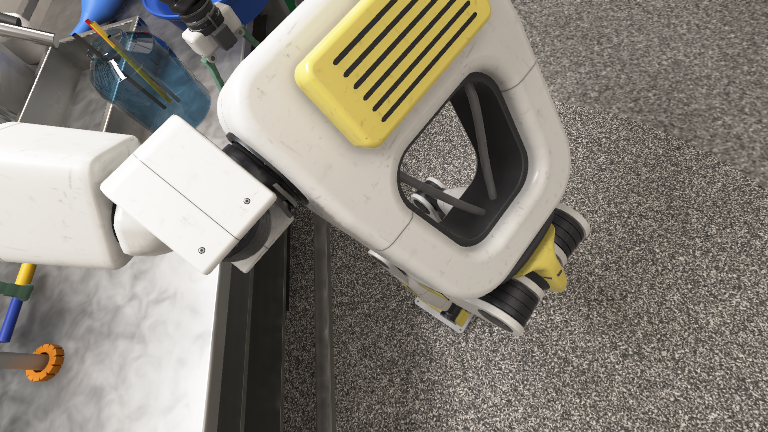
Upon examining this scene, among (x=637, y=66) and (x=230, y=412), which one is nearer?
(x=230, y=412)

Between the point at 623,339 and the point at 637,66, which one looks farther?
the point at 637,66

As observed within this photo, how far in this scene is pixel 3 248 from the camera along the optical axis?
0.42m

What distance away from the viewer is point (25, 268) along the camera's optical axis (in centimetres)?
83.2

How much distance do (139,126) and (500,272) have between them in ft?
3.23

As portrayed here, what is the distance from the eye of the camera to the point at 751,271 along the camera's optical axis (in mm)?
1292

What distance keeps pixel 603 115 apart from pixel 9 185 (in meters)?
1.93

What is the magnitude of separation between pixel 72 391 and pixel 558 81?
6.784 ft

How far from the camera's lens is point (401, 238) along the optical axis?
49.7cm

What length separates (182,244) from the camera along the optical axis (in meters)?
0.38

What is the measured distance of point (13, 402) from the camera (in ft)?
2.44

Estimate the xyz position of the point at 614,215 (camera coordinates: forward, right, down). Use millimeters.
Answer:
(1475, 923, -2)

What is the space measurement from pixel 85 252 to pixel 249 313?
0.66 meters

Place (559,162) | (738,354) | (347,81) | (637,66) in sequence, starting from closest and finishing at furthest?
(347,81)
(559,162)
(738,354)
(637,66)

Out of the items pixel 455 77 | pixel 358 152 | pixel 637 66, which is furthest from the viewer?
pixel 637 66

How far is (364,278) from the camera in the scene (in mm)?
1605

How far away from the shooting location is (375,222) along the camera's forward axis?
1.556 feet

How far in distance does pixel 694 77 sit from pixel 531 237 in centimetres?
165.6

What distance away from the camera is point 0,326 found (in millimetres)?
832

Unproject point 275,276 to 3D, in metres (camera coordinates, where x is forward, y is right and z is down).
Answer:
(1.301, -0.384, 0.214)

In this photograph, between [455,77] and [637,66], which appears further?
[637,66]

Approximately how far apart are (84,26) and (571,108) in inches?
75.88

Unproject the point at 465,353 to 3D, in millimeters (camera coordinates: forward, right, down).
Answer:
(1392, 308, 520)
